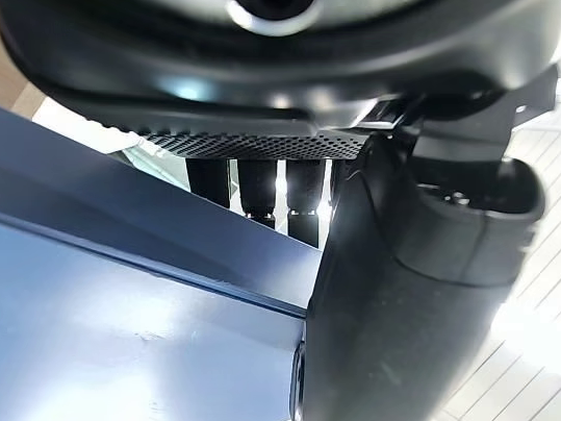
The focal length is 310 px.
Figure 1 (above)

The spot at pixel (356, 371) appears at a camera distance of 7.2 centimetres.
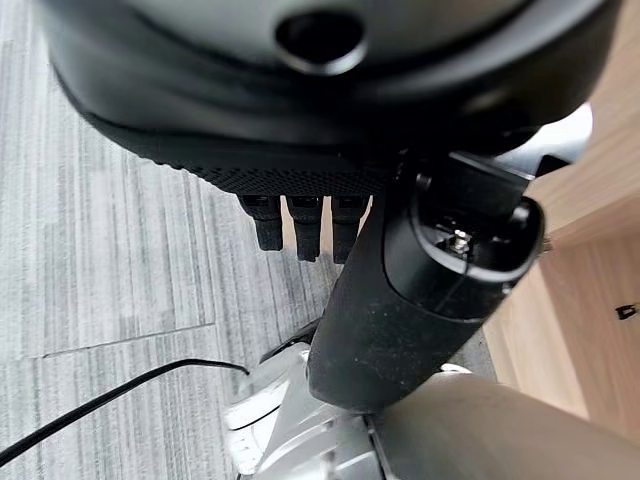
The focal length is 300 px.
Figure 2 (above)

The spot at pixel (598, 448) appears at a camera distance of 9.4 centimetres.
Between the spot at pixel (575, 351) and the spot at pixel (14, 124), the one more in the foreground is the spot at pixel (575, 351).
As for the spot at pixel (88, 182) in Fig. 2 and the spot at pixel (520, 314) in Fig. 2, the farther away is the spot at pixel (88, 182) in Fig. 2.
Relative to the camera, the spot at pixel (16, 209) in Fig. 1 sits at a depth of 6.9 centimetres.
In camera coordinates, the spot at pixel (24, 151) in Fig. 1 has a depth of 8.2 centimetres.
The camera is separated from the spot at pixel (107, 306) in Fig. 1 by 8.9 centimetres.
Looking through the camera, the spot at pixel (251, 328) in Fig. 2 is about 58.2 centimetres away.
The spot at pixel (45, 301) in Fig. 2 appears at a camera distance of 56.8 centimetres.
